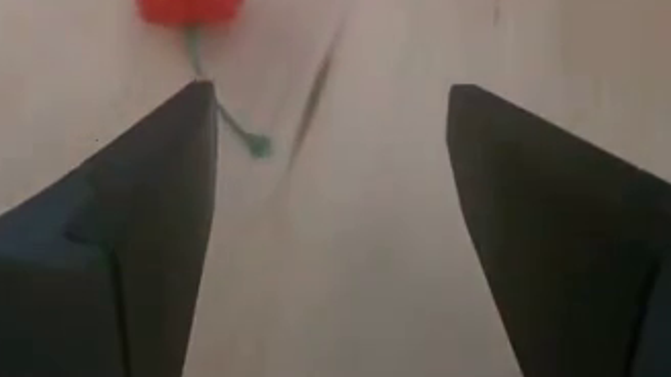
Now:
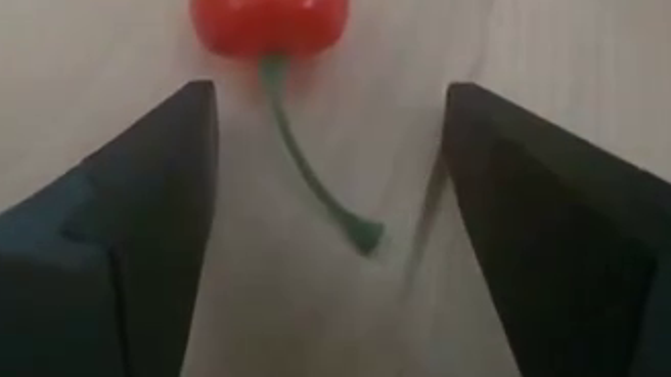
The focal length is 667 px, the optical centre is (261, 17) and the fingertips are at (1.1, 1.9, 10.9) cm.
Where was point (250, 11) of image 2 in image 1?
out of view
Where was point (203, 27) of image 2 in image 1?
[142, 8]
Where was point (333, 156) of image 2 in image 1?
[236, 90]
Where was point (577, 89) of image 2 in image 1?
[411, 39]
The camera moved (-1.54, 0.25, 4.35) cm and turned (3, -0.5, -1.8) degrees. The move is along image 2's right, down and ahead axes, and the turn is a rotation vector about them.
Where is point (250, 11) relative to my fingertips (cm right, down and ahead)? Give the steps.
Match in image 1: out of view, so can't triangulate
Depth by eye ≈ 10.0 cm
Right of the camera = (x - centre x) × depth / focal length = (250 - 261) × 10.0 / 667 = -0.2 cm
Down from the camera = (y - centre y) × depth / focal length = (11 - 17) × 10.0 / 667 = -0.1 cm
From the fingertips = (right, down, depth) - fingertips = (-0.2, -0.1, 10.0) - (1.1, 1.9, 10.9) = (-1.3, -2.0, -0.9) cm
Between the fingers? no
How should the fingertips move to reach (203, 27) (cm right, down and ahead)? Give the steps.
Match in image 1: (142, 8)
Lens distortion: small
Without the rotation = (142, 8) rotated by (-3, 0.5, 1.8) degrees = (148, 39)
Shift in x = 148 - 203 = -55 px
Pixels from centre = 148 - 261 = -113 px
Depth = (focal length × move right - pixels from centre × move ahead) / shift = (667 × (-1.54) - (-113) × 4.35) / (-55) = (-1027.18 - (-491.55)) / (-55) = -535.63 / (-55) = 9.7 cm
Right of the camera = (x - centre x) × depth / focal length = (203 - 261) × 9.7 / 667 = -0.8 cm
Down from the camera = (y - centre y) × depth / focal length = (27 - 17) × 9.7 / 667 = 0.1 cm
From the fingertips = (right, down, depth) - fingertips = (-0.8, 0.1, 9.7) - (1.1, 1.9, 10.9) = (-1.9, -1.8, -1.2) cm
Between the fingers? no
